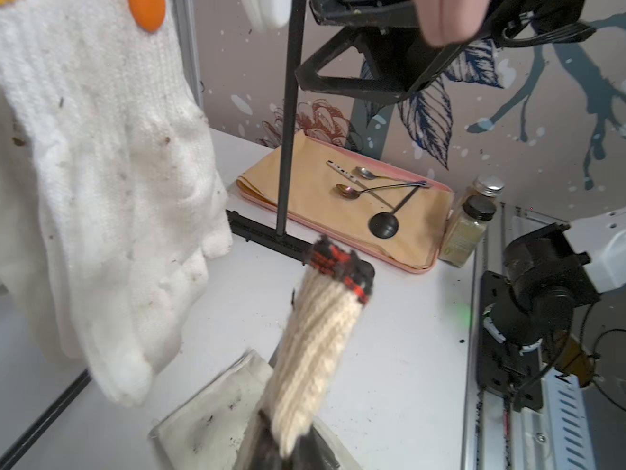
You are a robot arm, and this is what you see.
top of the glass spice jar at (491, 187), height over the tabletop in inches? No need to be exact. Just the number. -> 4
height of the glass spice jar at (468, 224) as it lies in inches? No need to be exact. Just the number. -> 4
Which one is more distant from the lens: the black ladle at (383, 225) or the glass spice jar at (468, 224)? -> black ladle
